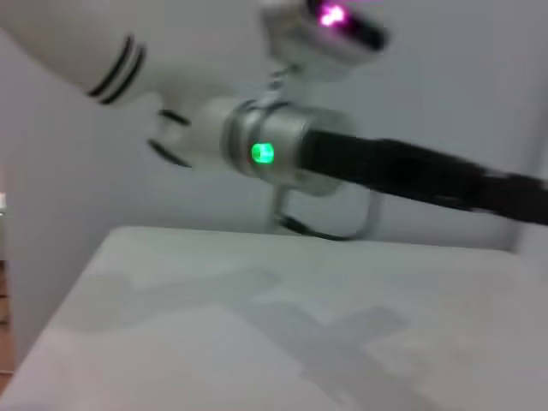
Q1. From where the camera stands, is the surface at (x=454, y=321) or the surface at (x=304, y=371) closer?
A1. The surface at (x=304, y=371).

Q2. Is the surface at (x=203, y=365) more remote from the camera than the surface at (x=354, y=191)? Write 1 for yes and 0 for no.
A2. 0

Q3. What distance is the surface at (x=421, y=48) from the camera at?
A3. 674 millimeters.

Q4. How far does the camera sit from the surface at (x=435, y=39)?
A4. 670 millimeters.

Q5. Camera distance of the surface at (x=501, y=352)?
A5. 537 millimeters.

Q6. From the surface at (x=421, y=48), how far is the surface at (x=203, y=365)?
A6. 476 millimeters.

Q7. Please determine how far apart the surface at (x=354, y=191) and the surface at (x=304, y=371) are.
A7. 341 millimeters.

